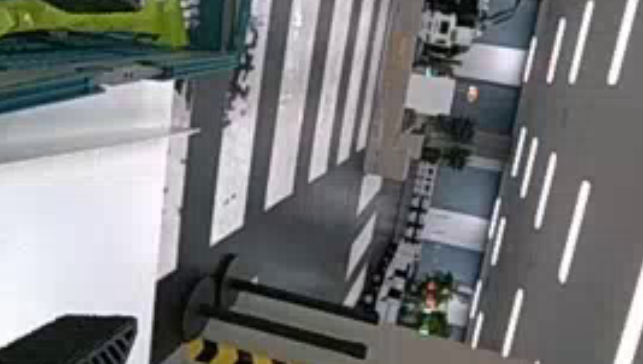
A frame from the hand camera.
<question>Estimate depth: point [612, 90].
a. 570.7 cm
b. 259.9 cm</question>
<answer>a</answer>
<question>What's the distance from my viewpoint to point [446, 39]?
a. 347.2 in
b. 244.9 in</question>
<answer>a</answer>
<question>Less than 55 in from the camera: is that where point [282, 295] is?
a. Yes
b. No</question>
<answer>b</answer>
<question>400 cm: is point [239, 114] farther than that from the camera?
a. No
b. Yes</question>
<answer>a</answer>
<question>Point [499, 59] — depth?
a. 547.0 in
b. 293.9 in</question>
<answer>a</answer>
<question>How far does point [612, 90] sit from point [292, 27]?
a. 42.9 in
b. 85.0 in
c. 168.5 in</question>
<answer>c</answer>
